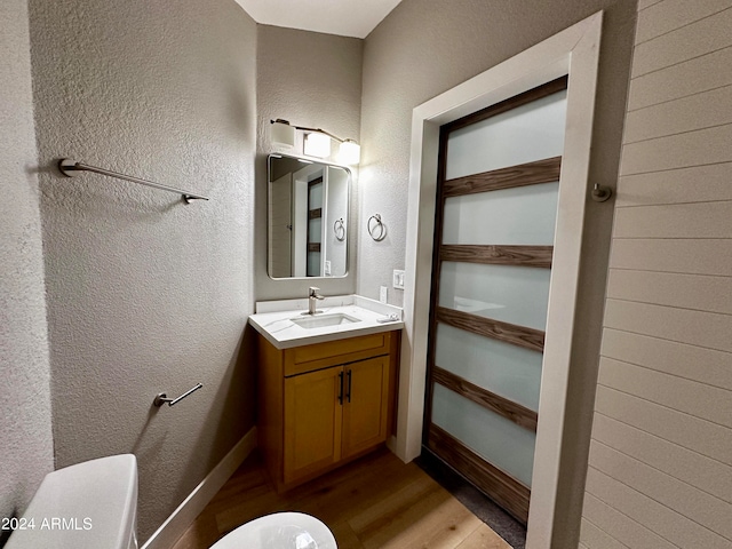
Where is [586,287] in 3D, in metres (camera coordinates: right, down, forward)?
(0.75, 0.05, 1.02)

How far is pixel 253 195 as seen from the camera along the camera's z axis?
1815mm

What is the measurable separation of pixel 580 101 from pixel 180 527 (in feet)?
7.61

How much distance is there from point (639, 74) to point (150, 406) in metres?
1.99

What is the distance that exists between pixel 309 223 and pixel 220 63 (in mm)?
971

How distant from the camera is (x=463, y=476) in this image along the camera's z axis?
1680 millimetres

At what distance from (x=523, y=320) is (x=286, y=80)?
1.95m

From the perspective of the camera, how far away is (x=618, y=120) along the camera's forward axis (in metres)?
0.94

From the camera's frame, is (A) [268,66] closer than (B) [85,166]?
No

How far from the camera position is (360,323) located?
1.76 m

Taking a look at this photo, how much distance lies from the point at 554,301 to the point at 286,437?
1.37m

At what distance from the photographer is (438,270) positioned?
1766 millimetres

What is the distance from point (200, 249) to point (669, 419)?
1801 mm

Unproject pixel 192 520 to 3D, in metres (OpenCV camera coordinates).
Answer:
(-0.81, 1.16, 1.40)

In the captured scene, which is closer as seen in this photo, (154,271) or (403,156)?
(154,271)

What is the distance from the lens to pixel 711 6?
0.76 m

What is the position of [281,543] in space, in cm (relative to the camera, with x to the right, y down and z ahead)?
(-24, 77, 85)

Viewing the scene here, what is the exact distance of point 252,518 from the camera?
1420 millimetres

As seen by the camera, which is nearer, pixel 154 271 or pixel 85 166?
pixel 85 166

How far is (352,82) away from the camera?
6.80 feet

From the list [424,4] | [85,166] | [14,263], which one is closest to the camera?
[14,263]

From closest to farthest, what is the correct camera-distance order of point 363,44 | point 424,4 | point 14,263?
point 14,263 → point 424,4 → point 363,44

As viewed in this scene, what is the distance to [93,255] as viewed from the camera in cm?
93
